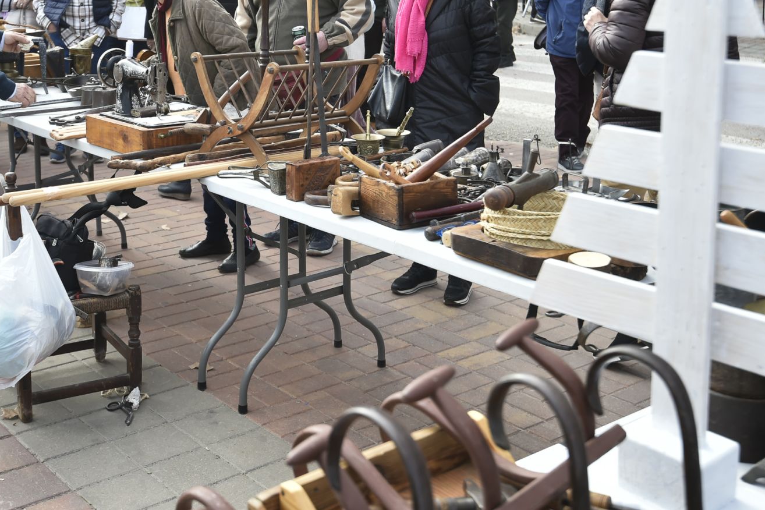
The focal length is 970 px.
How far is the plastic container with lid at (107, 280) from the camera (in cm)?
390.4
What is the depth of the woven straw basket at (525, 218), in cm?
265.6
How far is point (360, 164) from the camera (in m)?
3.346
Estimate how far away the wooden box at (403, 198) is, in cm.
311.3
